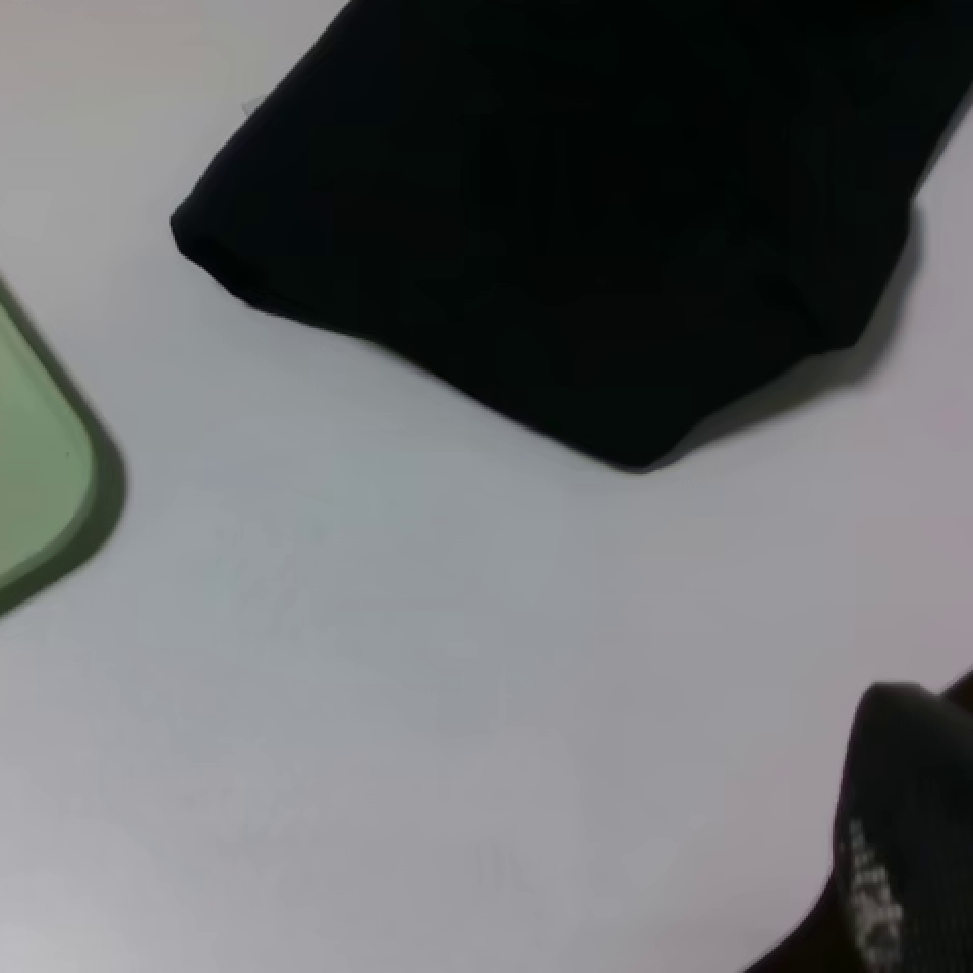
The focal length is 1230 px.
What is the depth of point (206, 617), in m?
0.380
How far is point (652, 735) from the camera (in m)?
0.346
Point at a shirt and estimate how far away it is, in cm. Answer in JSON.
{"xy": [599, 198], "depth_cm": 37.9}
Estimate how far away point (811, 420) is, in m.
0.384
